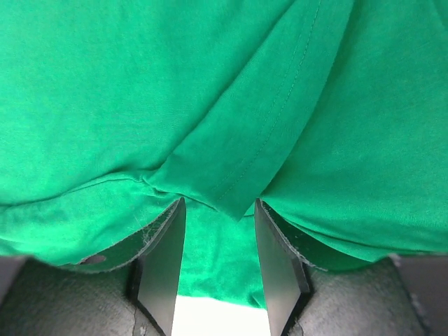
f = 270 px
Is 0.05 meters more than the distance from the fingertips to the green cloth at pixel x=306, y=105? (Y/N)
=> N
